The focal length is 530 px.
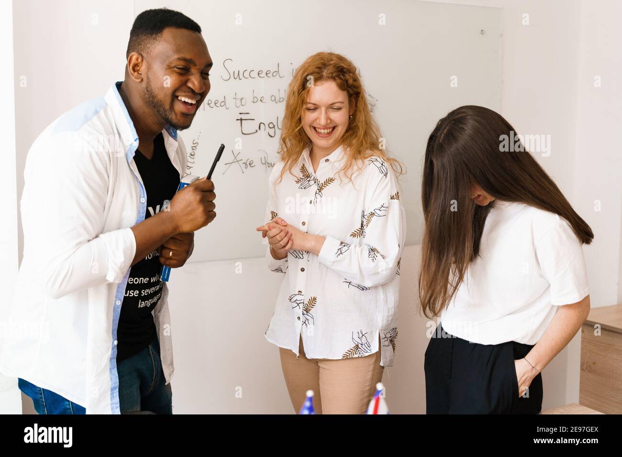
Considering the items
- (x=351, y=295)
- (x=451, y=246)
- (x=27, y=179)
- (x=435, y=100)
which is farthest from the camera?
(x=435, y=100)

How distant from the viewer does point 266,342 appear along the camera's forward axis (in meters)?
2.47

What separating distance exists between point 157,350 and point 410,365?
1.68 meters

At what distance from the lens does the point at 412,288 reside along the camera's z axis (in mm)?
2750

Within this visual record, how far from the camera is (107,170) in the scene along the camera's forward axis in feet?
4.06

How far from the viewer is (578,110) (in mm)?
3092

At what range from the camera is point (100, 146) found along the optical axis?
1.21 meters

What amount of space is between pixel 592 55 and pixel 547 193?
2.12 meters

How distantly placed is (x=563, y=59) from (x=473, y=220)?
2054 millimetres

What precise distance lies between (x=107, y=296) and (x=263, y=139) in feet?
4.22

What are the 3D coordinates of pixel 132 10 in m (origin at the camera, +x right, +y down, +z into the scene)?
(-0.69, -0.85, 2.08)

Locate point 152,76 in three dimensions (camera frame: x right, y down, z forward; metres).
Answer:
(-0.39, -0.38, 1.33)

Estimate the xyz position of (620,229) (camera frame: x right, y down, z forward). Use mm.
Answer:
(1733, 7, 2990)

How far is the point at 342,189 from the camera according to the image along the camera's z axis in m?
1.85

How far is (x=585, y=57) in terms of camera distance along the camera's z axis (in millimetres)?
3033

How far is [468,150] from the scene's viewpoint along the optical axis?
134cm

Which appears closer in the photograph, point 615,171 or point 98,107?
point 98,107

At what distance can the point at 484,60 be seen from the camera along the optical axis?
284 cm

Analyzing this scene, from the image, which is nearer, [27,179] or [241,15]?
[27,179]

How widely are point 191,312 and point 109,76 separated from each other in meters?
1.02

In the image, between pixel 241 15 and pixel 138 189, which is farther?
pixel 241 15

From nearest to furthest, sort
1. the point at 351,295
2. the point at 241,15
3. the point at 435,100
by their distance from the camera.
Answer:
the point at 351,295 → the point at 241,15 → the point at 435,100

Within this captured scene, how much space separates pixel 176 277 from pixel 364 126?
103 centimetres
